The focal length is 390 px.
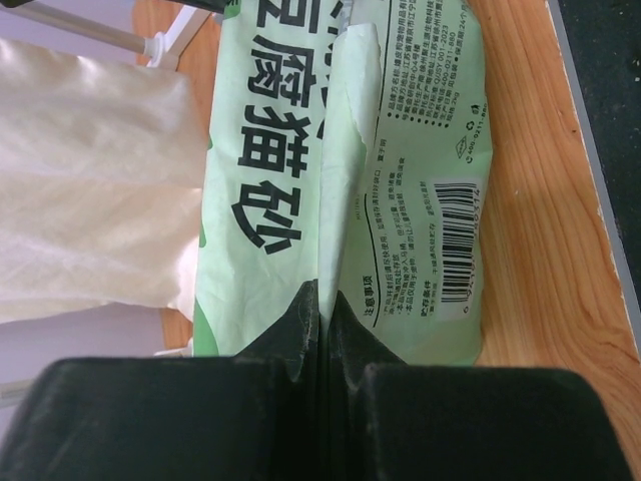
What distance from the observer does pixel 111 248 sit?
494 millimetres

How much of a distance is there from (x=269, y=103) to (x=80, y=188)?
365 mm

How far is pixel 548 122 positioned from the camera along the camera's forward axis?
20.9cm

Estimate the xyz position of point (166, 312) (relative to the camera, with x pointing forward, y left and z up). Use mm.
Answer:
(695, 285, -121)

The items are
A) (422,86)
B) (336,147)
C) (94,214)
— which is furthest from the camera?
(94,214)

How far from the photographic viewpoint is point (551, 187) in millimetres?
210

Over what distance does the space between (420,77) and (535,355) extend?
0.538 ft

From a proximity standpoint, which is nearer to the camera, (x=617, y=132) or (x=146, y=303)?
(x=617, y=132)

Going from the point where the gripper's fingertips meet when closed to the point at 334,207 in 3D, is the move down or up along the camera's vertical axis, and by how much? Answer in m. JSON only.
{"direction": "up", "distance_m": 0.029}

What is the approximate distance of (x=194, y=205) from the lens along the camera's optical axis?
515 millimetres

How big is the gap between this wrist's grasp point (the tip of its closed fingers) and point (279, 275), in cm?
2.0

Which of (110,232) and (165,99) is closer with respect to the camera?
(165,99)

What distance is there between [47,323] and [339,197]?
67.8 centimetres

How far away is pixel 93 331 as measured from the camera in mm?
647

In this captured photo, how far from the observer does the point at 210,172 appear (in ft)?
0.517

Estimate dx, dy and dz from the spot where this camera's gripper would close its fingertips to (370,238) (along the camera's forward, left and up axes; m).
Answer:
(0.040, -0.022, 0.021)

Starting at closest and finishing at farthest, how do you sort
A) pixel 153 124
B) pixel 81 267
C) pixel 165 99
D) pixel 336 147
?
pixel 336 147 < pixel 153 124 < pixel 165 99 < pixel 81 267

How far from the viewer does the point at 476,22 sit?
8.02 inches

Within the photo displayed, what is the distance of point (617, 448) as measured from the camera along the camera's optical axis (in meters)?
0.031

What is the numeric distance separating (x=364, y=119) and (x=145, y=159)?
1.115 ft

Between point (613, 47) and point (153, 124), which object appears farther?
point (153, 124)

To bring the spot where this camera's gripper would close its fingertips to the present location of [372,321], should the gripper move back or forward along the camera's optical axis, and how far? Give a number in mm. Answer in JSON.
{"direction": "forward", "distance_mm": 38}

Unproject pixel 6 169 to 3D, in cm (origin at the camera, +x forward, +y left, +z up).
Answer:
(34.7, 28.8, 6.7)

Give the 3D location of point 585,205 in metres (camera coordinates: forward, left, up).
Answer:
(0.198, -0.132, 0.019)

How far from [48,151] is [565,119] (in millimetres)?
401

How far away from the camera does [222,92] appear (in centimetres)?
15.8
